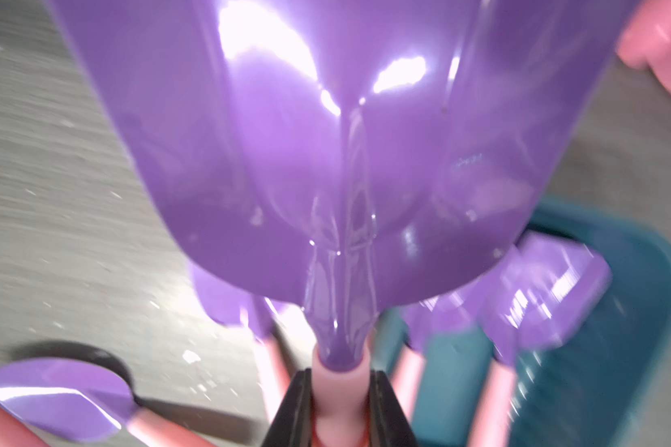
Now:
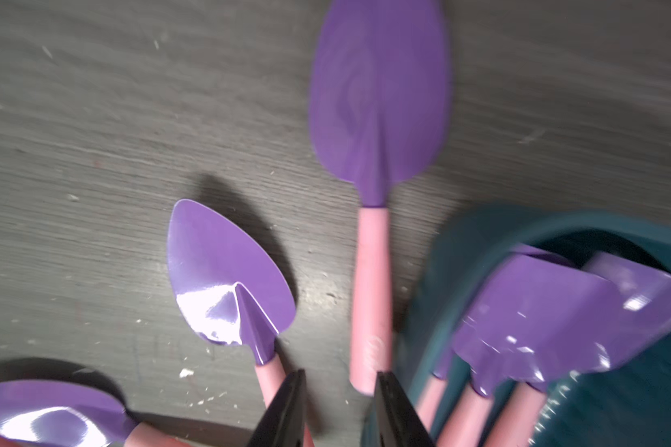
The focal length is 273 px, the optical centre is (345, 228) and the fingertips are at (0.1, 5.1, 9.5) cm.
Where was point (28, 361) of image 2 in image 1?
[53, 344]
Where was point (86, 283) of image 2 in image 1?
[115, 270]
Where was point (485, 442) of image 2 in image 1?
[472, 424]
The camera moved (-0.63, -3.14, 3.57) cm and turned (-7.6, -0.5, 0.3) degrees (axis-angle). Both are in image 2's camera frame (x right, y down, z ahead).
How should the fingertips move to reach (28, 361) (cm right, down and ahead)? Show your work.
Same point in image 1: (53, 344)
Lens distortion: small
Without the rotation = (53, 344) rotated by (7.6, 0.5, -0.3) degrees = (72, 304)
Shift in y = 304 - 361 = -57 px
Pixels from centre = 304 - 228 = 76 px
Depth = (focal length * move down - pixels from centre * move ahead) / shift = (273 * (-3.14) - 76 * 3.57) / (-57) = (-857.22 - 271.32) / (-57) = -1128.54 / (-57) = 19.8 cm
Right of the camera ~ -23.1 cm
Down from the camera ~ 9.0 cm
From the fingertips = (right, down, depth) - fingertips = (-23.1, 9.0, 19.8) - (0.1, 5.1, 9.5) = (-23.2, 3.9, 10.3) cm
Between the fingers? no
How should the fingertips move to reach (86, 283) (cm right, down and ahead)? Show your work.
Same point in image 1: (115, 270)
Lens distortion: small
Without the rotation = (115, 270) rotated by (7.6, 0.5, -0.3) degrees = (122, 234)
Shift in y = 234 - 283 = -49 px
Pixels from centre = 234 - 228 = 6 px
Depth = (focal length * move down - pixels from centre * move ahead) / shift = (273 * (-3.14) - 6 * 3.57) / (-49) = (-857.22 - 21.42) / (-49) = -878.64 / (-49) = 17.9 cm
Right of the camera ~ -17.0 cm
Down from the camera ~ 3.4 cm
From the fingertips = (right, down, depth) - fingertips = (-17.0, 3.4, 17.9) - (0.1, 5.1, 9.5) = (-17.1, -1.7, 8.4) cm
Between the fingers? no
